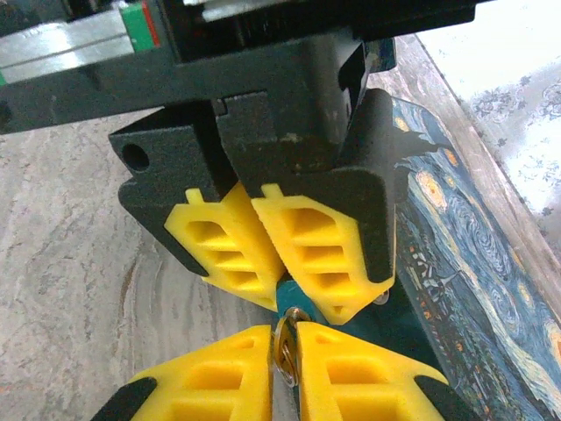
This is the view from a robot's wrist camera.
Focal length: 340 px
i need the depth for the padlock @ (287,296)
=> The padlock @ (287,296) sits about 96 mm away.
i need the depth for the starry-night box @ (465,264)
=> The starry-night box @ (465,264) sits about 150 mm away.
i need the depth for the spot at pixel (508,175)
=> The spot at pixel (508,175) sits about 501 mm away.
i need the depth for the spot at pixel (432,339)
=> The spot at pixel (432,339) sits about 112 mm away.
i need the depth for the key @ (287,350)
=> The key @ (287,350) sits about 90 mm away.
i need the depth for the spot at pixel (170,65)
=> The spot at pixel (170,65) sits about 51 mm away.
